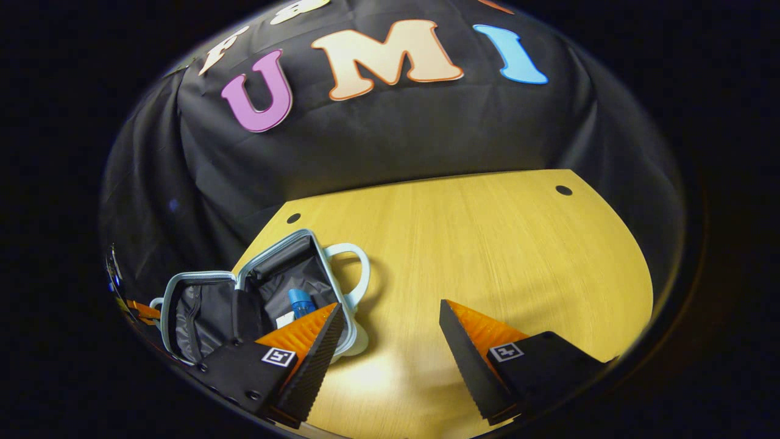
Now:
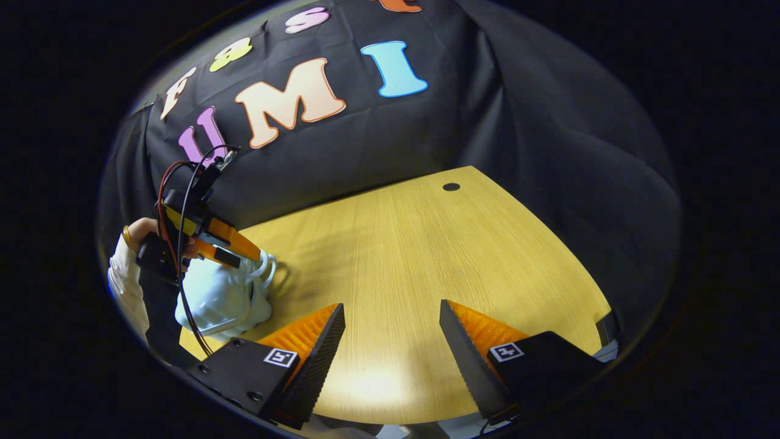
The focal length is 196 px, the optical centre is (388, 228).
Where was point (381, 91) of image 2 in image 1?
[503, 71]
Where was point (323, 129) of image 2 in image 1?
[432, 94]
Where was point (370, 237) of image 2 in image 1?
[497, 235]
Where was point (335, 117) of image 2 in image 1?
[449, 84]
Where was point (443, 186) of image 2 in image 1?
[556, 188]
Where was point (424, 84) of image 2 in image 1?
[544, 78]
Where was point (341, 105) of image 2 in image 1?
[458, 72]
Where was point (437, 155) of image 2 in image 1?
[543, 152]
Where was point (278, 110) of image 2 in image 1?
[376, 61]
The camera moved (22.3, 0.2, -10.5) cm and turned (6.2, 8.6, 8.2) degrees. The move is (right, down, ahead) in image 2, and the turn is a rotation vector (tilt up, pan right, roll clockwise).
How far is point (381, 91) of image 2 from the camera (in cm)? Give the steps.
Match in image 1: (503, 71)
Lens distortion: too large to triangulate
Depth: about 49.3 cm
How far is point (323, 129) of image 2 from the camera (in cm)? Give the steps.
Match in image 1: (432, 94)
Lens distortion: too large to triangulate
Depth: about 55.4 cm
